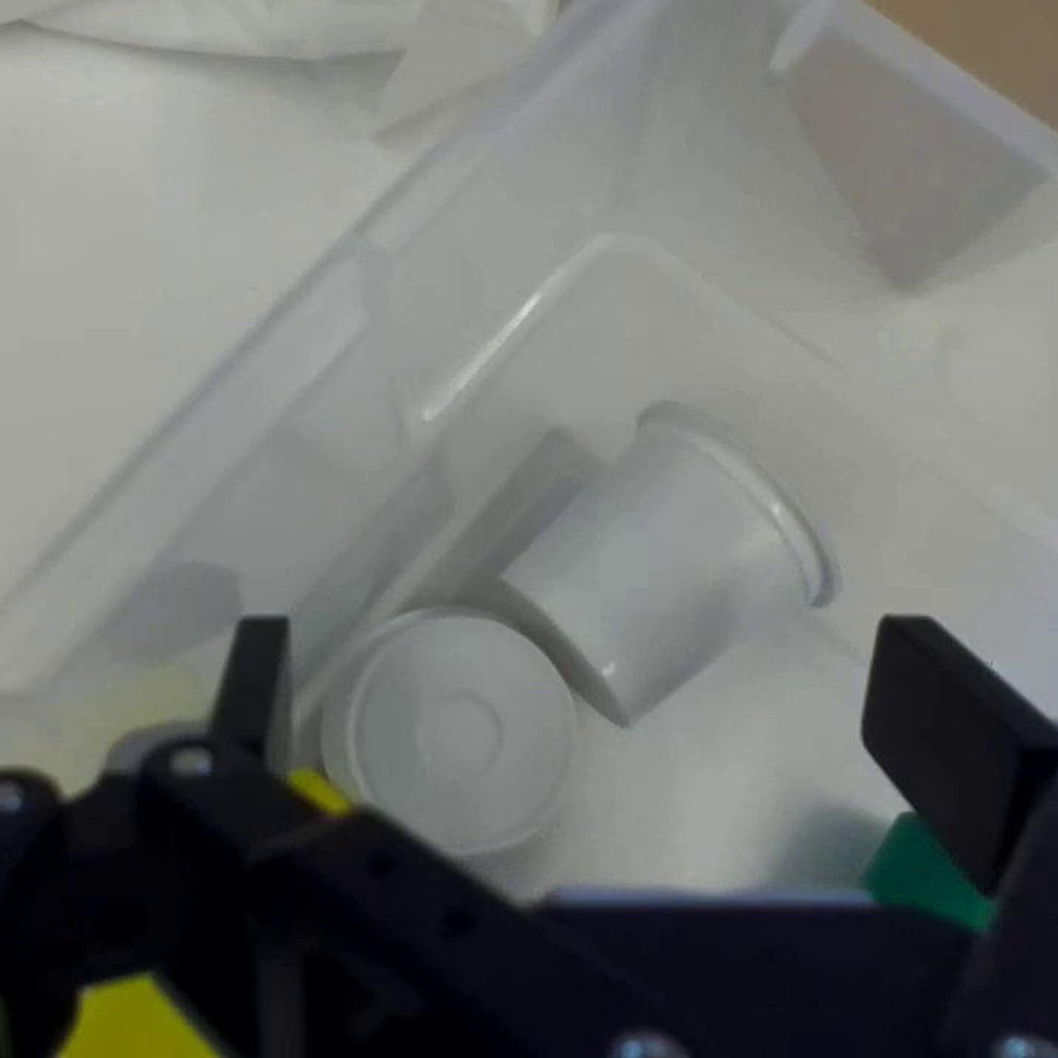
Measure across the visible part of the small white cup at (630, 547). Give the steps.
True span ≈ 3.9 cm
Opposite edges: (576, 494), (729, 644)
Span in pixels = √((729 - 576)² + (644 - 494)²) = 214 px
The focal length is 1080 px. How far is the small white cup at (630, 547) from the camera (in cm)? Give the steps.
Depth = focal length · true span / span in pixels = 1080 · 3.9 / 214 = 19.7 cm
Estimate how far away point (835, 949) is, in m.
0.090
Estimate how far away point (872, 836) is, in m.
0.222
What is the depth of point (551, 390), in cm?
24.3
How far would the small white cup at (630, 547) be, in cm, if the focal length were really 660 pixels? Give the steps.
Depth = focal length · true span / span in pixels = 660 · 3.9 / 214 = 12.0 cm
